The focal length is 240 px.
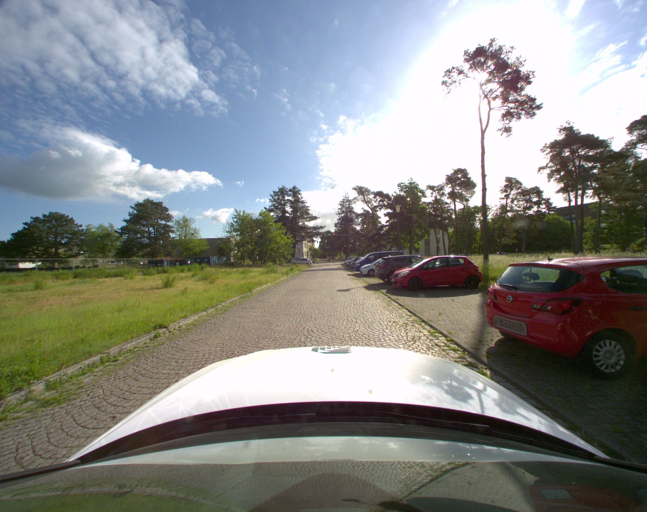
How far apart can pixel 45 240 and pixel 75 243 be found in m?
6.63

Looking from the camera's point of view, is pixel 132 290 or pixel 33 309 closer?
pixel 33 309

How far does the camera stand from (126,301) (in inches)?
344

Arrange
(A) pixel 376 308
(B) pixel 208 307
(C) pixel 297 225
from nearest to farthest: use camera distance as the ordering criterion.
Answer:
(A) pixel 376 308 → (B) pixel 208 307 → (C) pixel 297 225

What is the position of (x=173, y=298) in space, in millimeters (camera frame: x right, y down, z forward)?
(-6165, 1706, 9638)

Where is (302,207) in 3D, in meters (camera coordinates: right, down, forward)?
(-6.90, -12.47, 65.54)

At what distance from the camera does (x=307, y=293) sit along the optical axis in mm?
10531

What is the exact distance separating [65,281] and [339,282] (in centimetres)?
2205

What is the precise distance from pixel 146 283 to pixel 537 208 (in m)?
79.7

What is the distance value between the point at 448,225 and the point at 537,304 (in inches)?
3092

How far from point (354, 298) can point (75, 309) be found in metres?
9.04

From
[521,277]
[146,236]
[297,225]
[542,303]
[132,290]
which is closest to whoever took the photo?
[542,303]

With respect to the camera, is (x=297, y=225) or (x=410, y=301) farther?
(x=297, y=225)

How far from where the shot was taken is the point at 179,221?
221 feet

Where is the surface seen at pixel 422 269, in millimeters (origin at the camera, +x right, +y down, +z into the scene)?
(4133, 641, 10625)

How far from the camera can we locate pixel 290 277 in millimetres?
20428

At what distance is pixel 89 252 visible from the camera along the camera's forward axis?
67.2m

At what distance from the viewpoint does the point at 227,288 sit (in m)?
11.6

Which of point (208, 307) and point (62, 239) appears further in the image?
point (62, 239)

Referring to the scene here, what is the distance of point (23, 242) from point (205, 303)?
93807 millimetres

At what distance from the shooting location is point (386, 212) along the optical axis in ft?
148

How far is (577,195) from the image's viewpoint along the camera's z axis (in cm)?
3600

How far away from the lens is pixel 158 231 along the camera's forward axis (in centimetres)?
6504
